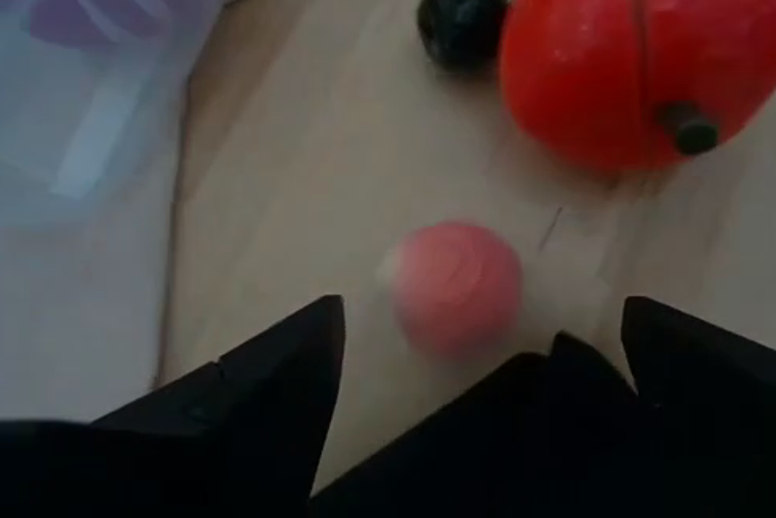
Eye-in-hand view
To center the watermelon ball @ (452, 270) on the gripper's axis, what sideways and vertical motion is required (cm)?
left: 1 centimetre and up: 1 centimetre
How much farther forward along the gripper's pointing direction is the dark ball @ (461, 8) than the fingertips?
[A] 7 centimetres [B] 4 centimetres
[B]
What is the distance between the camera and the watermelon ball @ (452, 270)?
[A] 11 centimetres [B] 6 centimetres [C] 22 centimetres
[A]
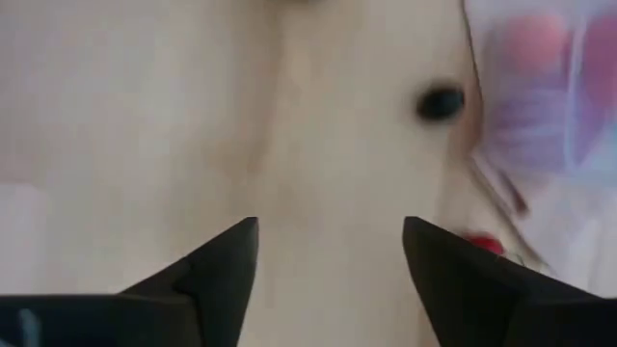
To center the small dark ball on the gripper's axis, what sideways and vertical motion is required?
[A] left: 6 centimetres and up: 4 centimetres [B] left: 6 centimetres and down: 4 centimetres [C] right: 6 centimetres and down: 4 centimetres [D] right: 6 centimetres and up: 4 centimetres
[D]
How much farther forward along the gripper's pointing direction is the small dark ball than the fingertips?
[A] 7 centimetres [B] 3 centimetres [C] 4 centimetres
[A]
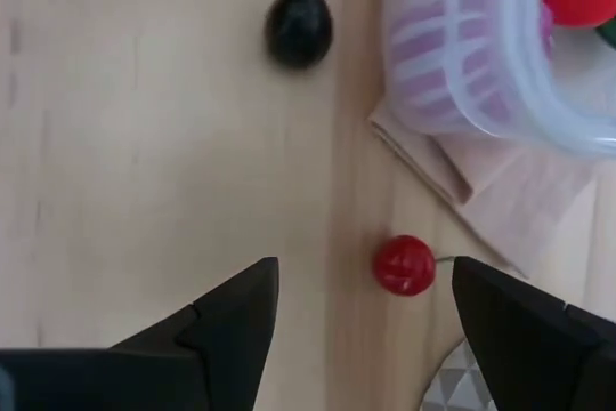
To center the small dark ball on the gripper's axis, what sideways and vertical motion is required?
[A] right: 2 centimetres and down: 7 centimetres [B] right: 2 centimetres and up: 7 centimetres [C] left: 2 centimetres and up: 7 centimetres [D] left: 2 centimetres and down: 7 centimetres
[C]
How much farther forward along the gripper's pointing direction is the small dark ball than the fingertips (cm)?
3 centimetres
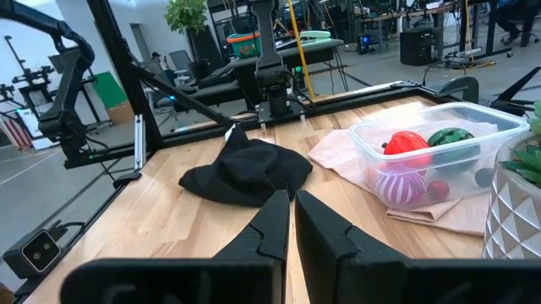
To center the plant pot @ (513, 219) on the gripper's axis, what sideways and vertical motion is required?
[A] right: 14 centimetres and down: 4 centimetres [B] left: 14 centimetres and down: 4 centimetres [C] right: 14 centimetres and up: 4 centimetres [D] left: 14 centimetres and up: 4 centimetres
[A]
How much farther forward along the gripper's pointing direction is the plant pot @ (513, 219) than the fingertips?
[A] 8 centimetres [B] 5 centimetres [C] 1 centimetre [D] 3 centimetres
[B]
